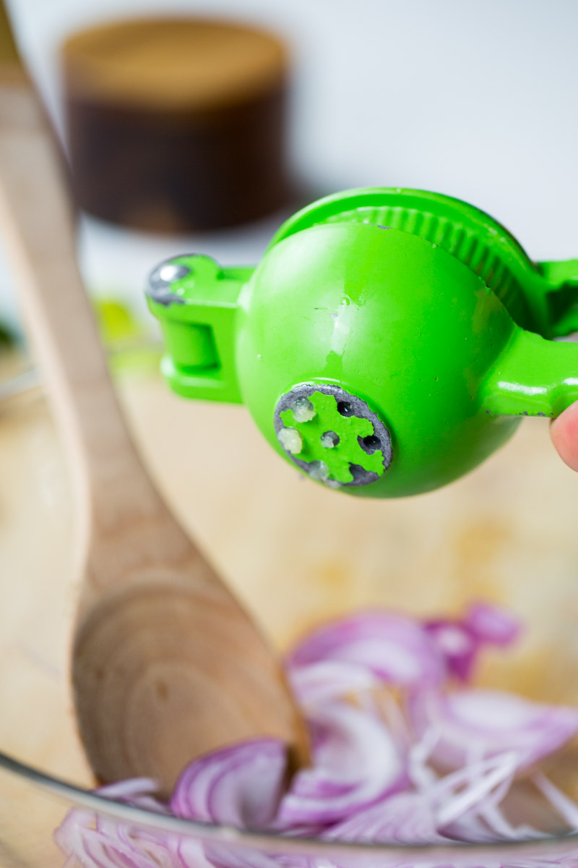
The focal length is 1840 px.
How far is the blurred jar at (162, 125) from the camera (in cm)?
155.0
